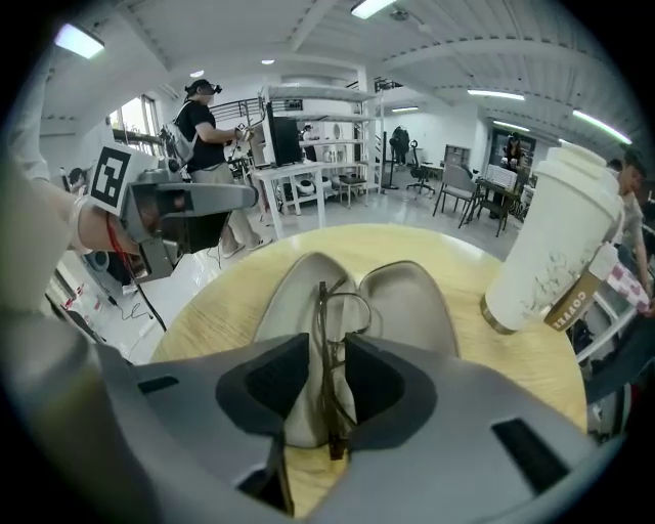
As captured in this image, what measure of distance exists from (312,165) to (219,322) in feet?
4.82

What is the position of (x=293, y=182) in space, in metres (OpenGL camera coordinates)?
(-0.488, 1.115, -2.080)

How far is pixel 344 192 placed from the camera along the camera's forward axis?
2.60m

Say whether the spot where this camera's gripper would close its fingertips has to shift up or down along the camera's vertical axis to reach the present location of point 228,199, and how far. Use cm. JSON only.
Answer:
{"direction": "up", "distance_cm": 11.5}

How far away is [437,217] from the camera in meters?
1.99

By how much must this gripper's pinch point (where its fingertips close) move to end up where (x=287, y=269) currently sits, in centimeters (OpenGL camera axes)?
(-5.2, 3.8, -11.9)

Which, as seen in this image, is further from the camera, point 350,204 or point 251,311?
point 350,204

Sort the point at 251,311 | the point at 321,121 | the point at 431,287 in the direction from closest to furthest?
the point at 431,287 → the point at 251,311 → the point at 321,121

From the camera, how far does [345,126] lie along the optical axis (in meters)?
4.10

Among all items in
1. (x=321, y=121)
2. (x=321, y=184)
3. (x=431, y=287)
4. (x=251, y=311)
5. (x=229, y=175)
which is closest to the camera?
(x=431, y=287)

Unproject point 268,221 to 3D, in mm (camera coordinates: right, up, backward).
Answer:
(-867, 565, -2187)

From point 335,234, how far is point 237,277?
18.8cm

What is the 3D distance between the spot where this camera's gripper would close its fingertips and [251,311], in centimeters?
10.5

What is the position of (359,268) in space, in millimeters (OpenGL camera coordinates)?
(48, -13, -220)

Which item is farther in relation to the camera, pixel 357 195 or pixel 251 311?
pixel 357 195

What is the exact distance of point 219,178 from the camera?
104.4 centimetres

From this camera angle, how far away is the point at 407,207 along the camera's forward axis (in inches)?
91.81

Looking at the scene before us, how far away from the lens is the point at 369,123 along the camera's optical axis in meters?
2.39

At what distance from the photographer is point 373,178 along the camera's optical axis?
120.93 inches

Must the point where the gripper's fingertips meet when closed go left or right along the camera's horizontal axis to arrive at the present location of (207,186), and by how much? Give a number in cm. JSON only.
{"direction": "left", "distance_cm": 11.0}

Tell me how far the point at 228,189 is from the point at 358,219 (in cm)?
203.9

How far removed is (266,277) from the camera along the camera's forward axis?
214 millimetres

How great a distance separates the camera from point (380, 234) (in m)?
0.29

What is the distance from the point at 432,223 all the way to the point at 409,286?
7.372 feet

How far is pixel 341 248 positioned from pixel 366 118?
10.126 ft

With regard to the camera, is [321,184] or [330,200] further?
[330,200]

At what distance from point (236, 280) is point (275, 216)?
127.8 centimetres
